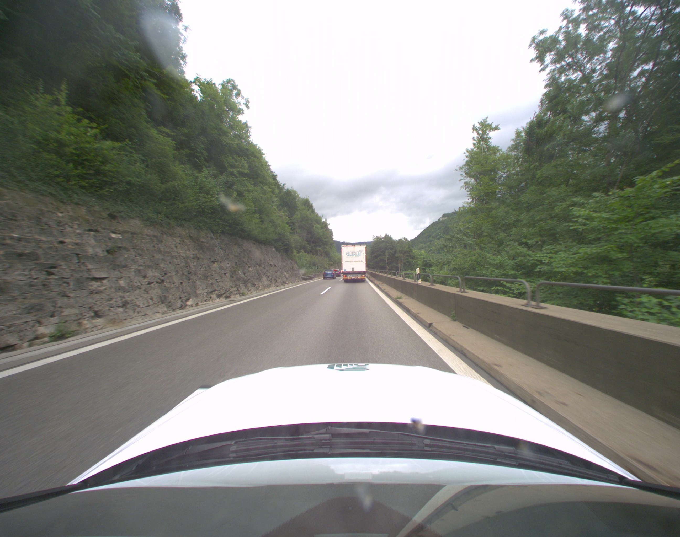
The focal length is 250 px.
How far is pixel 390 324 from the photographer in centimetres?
690

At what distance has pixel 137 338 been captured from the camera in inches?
231

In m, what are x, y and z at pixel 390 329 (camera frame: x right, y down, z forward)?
(1.14, 1.53, 6.30)

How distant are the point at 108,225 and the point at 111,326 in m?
3.36

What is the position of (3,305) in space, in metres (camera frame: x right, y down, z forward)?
(-6.81, 0.76, 5.07)

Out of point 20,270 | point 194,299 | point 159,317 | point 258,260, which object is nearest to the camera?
point 20,270

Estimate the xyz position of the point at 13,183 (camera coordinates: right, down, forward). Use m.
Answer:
(-7.90, -1.97, 6.07)

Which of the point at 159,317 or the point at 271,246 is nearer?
the point at 159,317

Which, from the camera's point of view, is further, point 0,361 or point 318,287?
point 318,287

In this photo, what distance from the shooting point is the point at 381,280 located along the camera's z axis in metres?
24.6

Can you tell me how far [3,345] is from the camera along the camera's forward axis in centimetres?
486

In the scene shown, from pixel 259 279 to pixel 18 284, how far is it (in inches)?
525

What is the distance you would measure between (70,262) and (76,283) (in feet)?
1.92

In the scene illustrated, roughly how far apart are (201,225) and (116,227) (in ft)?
16.4

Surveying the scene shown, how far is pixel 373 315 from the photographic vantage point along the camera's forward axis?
26.9ft

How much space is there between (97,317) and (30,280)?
1.57m

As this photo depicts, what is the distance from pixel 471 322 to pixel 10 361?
28.2 feet

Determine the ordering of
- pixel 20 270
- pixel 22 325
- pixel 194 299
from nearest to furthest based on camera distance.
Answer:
pixel 22 325, pixel 20 270, pixel 194 299

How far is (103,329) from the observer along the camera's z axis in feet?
22.2

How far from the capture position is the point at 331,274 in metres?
36.5

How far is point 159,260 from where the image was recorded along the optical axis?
31.9 feet

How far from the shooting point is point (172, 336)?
592 centimetres

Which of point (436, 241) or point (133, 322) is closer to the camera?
point (133, 322)
